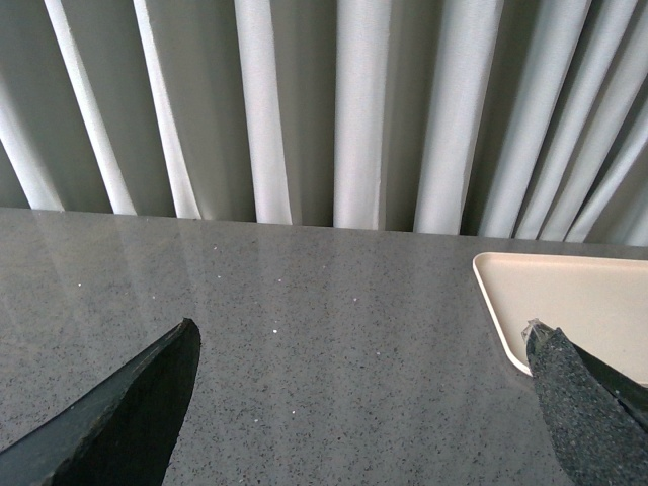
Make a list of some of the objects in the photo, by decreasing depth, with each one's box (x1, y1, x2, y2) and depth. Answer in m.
- white curtain: [0, 0, 648, 246]; 0.560 m
- beige plastic tray: [473, 253, 648, 386]; 0.493 m

